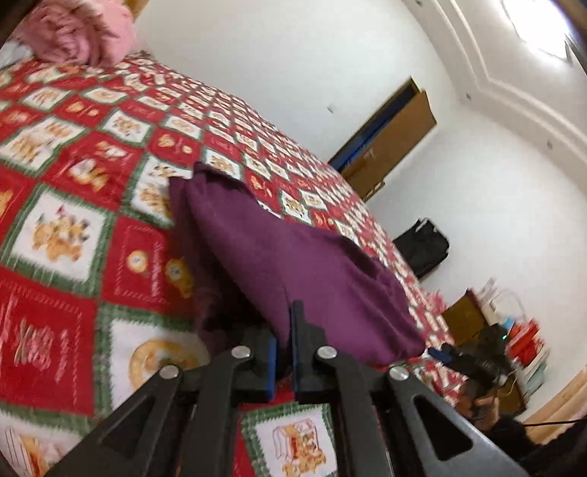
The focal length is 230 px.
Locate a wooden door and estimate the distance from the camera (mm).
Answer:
(390, 140), 2367 mm

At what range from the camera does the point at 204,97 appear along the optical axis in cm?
75.5

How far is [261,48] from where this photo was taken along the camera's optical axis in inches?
58.06

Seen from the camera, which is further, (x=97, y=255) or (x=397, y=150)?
(x=397, y=150)

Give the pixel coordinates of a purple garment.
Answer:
(291,262)

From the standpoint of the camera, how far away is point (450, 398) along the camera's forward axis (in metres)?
0.371

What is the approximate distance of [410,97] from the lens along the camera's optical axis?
7.015 feet

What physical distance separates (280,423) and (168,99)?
689mm

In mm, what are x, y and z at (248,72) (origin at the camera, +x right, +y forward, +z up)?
(-372, 1601, 1444)

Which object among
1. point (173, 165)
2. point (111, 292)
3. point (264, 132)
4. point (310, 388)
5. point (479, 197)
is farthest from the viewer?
point (479, 197)

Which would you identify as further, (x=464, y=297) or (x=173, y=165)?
(x=464, y=297)

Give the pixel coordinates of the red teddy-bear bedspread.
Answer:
(64, 224)

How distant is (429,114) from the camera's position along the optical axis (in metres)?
2.278

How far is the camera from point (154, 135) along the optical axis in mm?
304

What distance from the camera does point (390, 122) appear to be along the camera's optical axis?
2185 millimetres

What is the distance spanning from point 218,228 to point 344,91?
8.057ft

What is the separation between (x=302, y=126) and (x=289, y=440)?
2429mm

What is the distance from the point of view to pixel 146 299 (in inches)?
5.50

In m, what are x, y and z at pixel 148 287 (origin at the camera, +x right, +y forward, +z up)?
(-0.110, 0.148, -0.036)

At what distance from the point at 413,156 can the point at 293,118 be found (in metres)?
1.799
